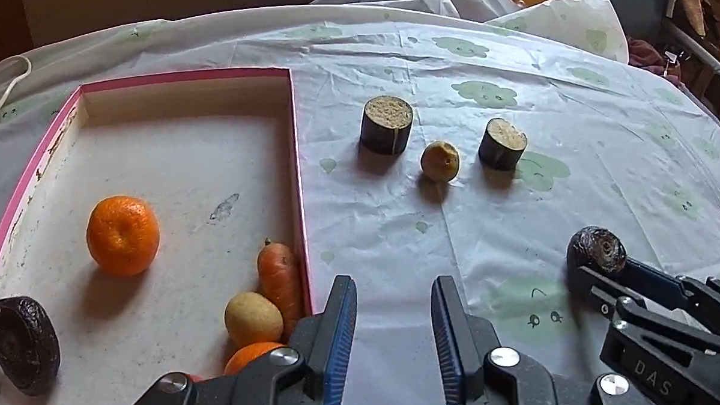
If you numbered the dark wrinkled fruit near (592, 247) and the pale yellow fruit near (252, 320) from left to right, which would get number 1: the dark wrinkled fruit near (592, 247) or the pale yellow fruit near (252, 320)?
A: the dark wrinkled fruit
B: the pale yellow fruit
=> B
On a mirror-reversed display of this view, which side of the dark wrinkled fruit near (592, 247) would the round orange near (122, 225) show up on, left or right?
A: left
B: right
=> B
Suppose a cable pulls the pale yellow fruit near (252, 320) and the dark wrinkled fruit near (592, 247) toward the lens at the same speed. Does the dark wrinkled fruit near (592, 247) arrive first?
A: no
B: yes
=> A
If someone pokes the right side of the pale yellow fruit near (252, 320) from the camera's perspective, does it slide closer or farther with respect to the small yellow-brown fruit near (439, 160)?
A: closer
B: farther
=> B
